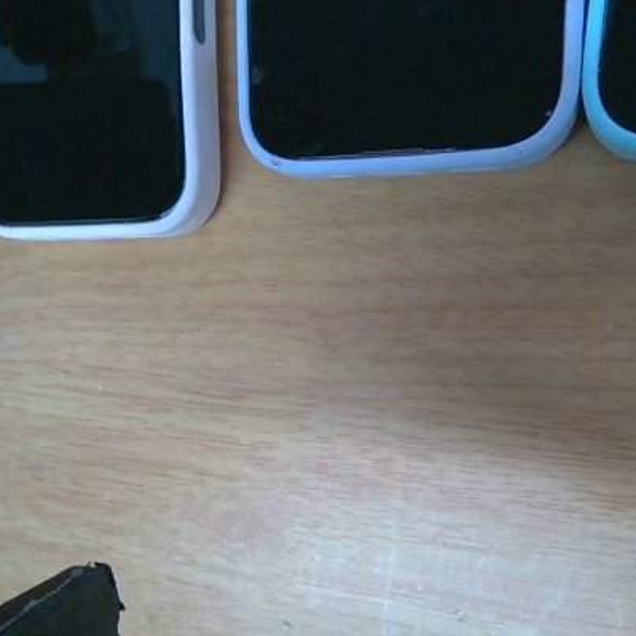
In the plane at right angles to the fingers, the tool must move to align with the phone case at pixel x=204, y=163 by 48 mm left and 53 mm up.
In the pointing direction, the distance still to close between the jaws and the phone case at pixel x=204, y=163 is 84 mm.
